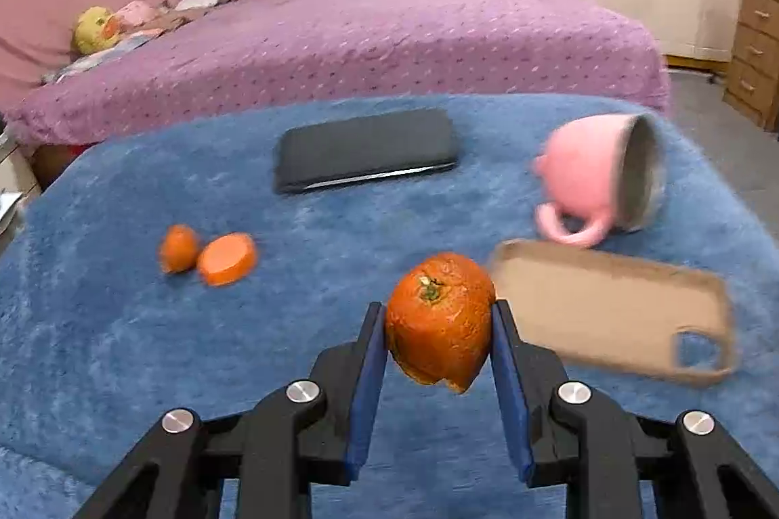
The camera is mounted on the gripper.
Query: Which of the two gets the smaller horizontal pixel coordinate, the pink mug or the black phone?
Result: the black phone
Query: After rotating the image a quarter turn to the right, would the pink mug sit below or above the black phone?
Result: below
